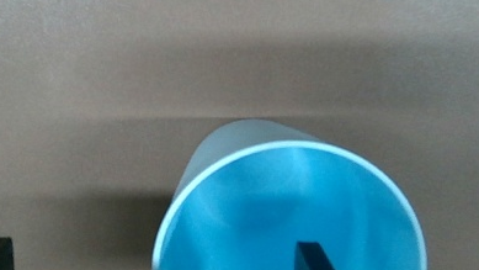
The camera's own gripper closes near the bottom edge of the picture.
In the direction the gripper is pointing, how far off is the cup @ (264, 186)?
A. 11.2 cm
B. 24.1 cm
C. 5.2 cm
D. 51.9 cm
C
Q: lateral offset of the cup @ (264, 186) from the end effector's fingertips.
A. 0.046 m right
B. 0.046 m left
A
